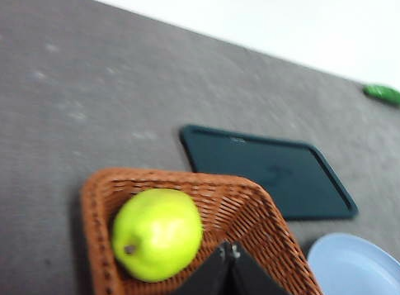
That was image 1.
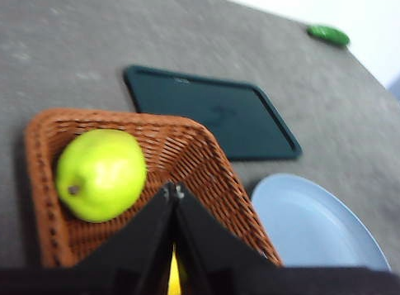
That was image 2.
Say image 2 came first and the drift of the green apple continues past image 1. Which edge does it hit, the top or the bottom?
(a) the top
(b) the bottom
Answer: (b) the bottom
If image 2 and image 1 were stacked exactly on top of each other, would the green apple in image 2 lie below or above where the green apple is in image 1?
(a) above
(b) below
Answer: (a) above
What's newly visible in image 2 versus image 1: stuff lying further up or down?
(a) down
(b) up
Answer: (a) down
